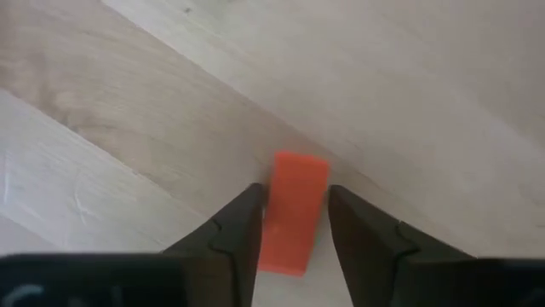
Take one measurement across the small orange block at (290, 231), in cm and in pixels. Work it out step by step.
Physical span ≈ 4.7 cm
Endpoints: (284, 274), (302, 154)
Span in pixels = √((302 - 284)² + (274 - 154)²) = 121 px
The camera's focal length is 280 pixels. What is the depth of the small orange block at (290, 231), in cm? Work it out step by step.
Depth = focal length · physical span / span in pixels = 280 · 4.7 / 121 = 10.9 cm
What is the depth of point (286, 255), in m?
0.105
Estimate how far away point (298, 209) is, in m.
0.101
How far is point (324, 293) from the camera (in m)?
0.105
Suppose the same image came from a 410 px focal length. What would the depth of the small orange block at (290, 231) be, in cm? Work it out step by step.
Depth = focal length · physical span / span in pixels = 410 · 4.7 / 121 = 15.9 cm
